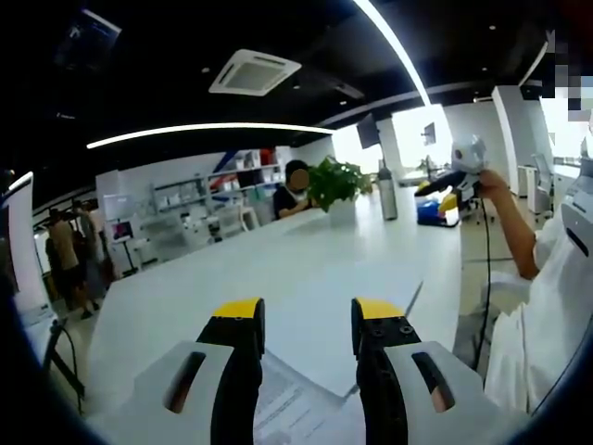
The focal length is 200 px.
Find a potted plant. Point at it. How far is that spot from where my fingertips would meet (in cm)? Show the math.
Where the fingertips would meet: at (301, 293), depth: about 12.4 cm
Potted plant: at (336, 183), depth: about 88.2 cm
Forward = object depth - fingertip depth = 88.2 - 12.4 = 75.8 cm
Right of the fingertips: about 14.5 cm
Down from the fingertips: about -21.1 cm
Straight-line distance = sqrt(forward^2 + right^2 + down^2) = sqrt(75.8^2 + 14.5^2 + (-21.1)^2) = 80.0 cm
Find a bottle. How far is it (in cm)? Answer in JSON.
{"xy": [385, 181], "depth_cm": 81.7}
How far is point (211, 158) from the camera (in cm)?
497.3
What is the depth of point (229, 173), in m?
5.287
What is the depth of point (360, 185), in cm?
91.2
